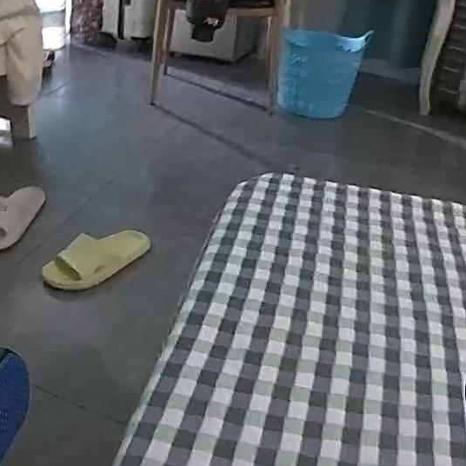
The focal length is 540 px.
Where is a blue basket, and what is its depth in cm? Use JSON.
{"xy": [322, 73], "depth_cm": 199.9}
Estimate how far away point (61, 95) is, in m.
2.038
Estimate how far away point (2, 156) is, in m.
1.531
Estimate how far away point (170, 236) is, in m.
1.279
